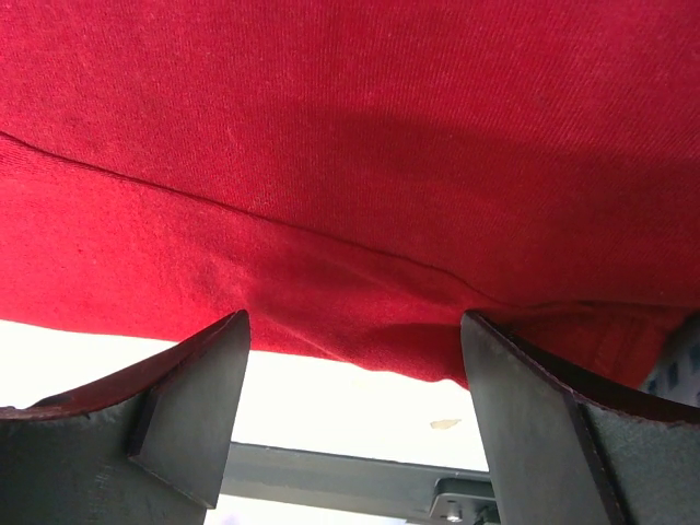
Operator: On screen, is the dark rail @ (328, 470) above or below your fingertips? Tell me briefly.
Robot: The dark rail @ (328, 470) appears below the fingertips in the frame.
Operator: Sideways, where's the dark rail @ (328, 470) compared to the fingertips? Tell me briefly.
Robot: That's 1.9 centimeters left.
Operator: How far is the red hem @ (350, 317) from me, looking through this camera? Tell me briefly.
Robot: 14.7 centimeters.
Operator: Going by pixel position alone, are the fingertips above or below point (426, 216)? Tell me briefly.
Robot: The fingertips appear below point (426, 216) in the picture.
